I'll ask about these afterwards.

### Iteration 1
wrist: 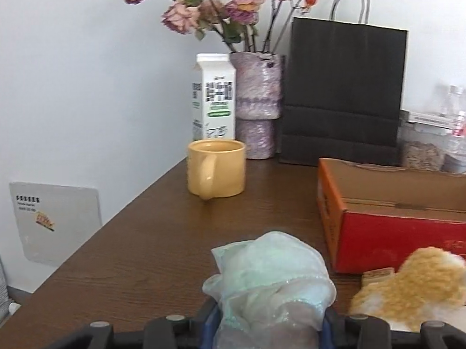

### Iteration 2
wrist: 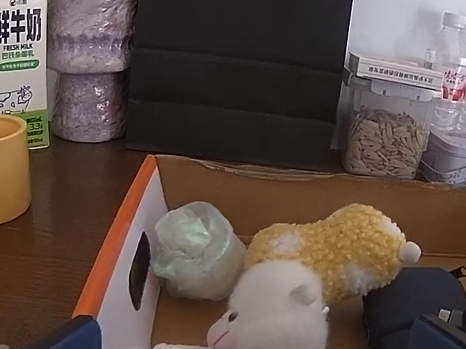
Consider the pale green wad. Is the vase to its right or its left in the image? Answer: left
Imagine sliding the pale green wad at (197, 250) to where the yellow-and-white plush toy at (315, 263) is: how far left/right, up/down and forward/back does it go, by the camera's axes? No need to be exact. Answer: 7 cm to the right, 1 cm down, 1 cm back
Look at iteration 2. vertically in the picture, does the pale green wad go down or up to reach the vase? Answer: up
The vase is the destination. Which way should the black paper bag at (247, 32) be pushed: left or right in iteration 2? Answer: left
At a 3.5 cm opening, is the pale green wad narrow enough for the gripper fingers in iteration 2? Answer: no
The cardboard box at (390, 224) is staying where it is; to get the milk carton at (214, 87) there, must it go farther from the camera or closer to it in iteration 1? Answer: closer
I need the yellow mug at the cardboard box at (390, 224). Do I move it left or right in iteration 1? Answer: right
